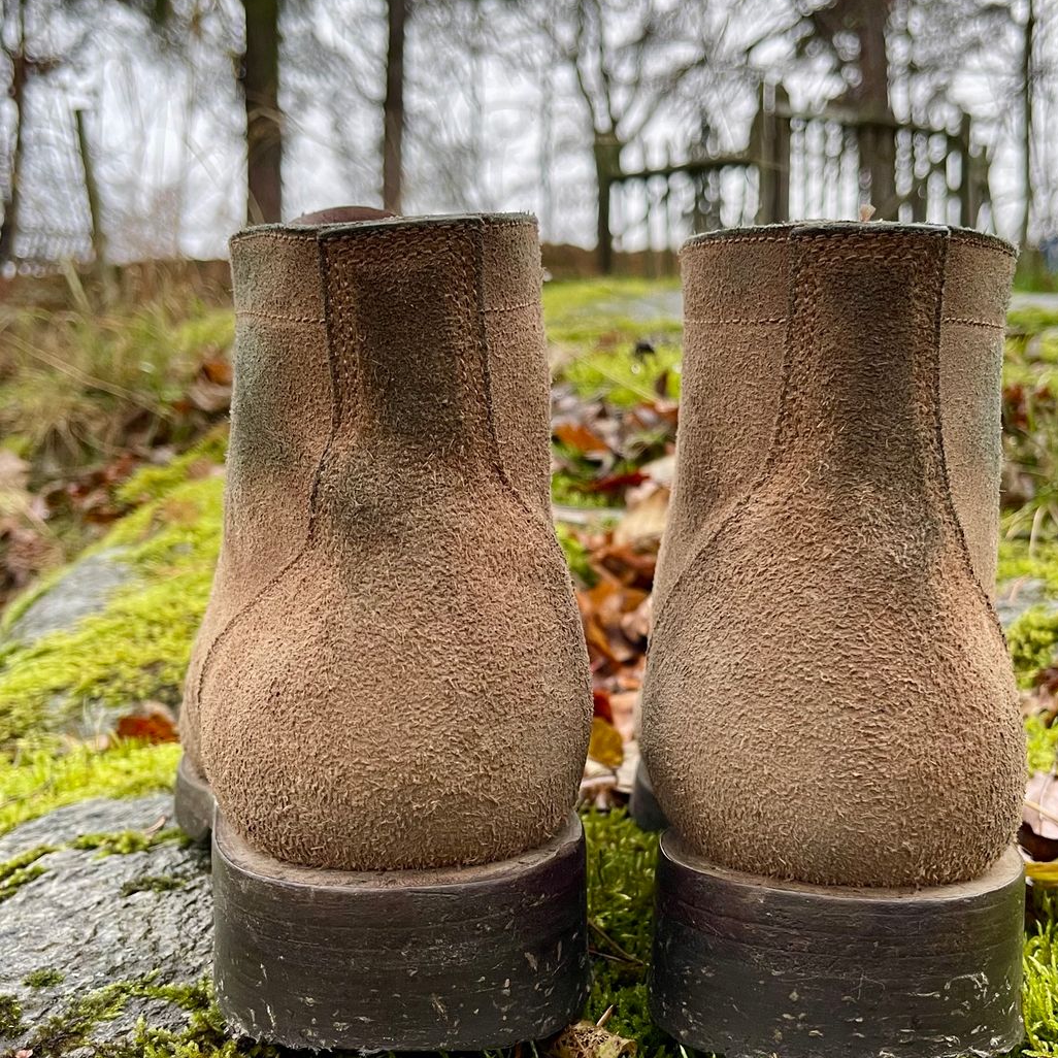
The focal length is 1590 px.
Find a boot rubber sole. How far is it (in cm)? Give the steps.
Location: (394, 945)
Edges: (216, 928), (588, 963)
Size in the image = √((588 − 216)² + (963 − 928)²) = 374 px
Actual size ≈ 7.0 cm
Depth = focal length × actual size / size in the image = 1590 × 7.0 / 374 = 29.8 cm
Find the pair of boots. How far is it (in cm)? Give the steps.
Location: (488, 684)
Edges: (216, 580), (1019, 723)
Size in the image = √((1019 − 216)² + (723 − 580)²) = 816 px
Actual size ≈ 15.9 cm
Depth = focal length × actual size / size in the image = 1590 × 15.9 / 816 = 31.0 cm
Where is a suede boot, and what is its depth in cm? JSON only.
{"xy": [834, 651], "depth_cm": 30.7}
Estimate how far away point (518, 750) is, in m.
0.31
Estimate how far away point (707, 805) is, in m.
0.31
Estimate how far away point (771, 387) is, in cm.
32.2
